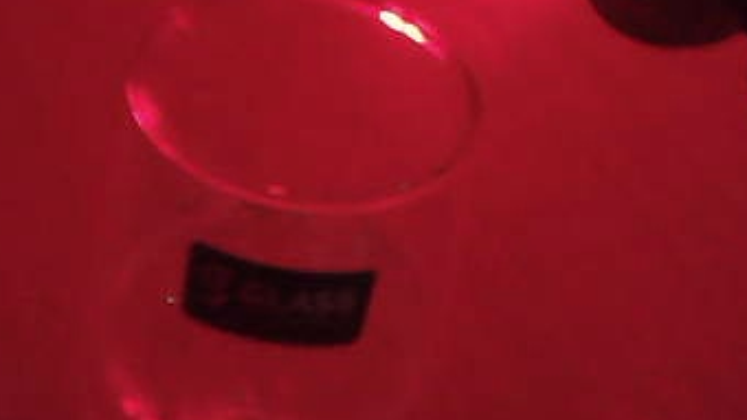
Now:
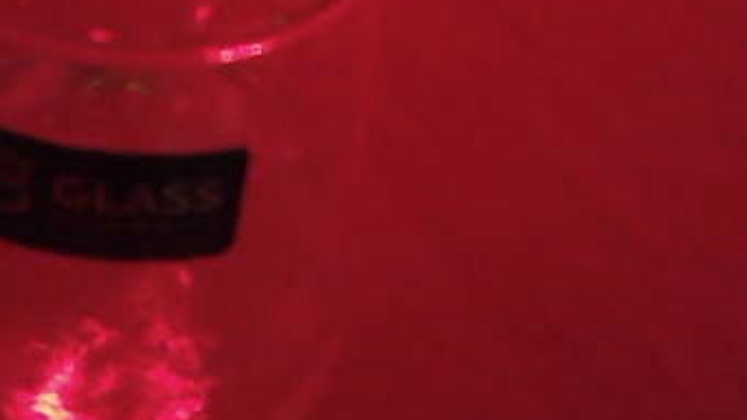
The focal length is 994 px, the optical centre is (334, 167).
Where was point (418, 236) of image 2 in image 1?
[502, 352]
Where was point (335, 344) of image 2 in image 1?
out of view
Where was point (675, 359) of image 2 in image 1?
out of view
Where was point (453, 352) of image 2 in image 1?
out of view
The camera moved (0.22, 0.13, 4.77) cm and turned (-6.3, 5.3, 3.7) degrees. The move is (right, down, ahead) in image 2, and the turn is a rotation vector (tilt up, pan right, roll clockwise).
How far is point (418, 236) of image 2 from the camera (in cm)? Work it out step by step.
Match in image 1: (502, 352)
Lens distortion: small
Without the rotation = (502, 352) rotated by (6.3, -5.3, -3.7) degrees = (415, 231)
Parallax in y = 231 - 236 = -5 px, too small to triangulate
Depth ≈ 37.7 cm
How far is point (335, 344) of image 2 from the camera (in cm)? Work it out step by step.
Match in image 1: out of view, so can't triangulate
Depth ≈ 34.0 cm
